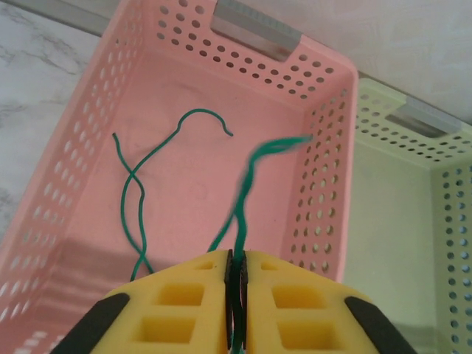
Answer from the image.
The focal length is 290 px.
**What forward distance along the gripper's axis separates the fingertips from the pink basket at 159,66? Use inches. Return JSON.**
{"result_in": 9.4}

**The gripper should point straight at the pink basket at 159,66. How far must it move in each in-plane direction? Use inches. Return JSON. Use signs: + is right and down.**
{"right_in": -3.2, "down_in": -1.1}

